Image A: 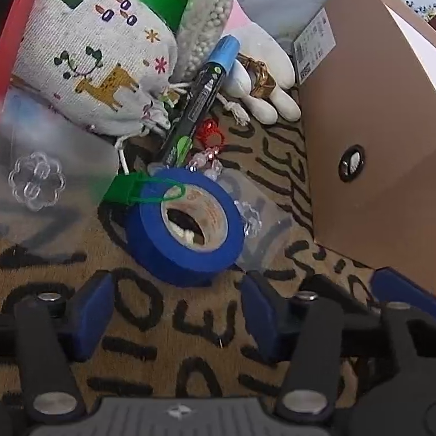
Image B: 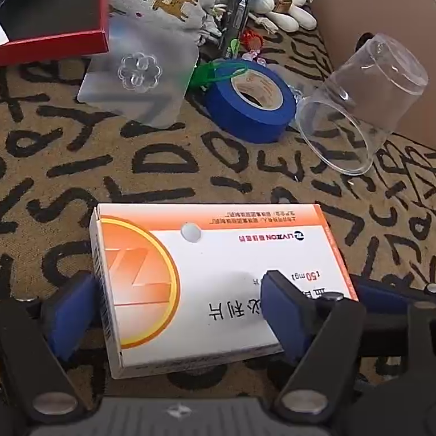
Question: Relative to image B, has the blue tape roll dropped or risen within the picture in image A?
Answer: dropped

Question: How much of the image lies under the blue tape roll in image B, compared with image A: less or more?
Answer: more

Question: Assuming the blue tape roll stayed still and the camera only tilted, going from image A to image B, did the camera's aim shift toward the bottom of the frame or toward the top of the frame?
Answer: toward the bottom of the frame

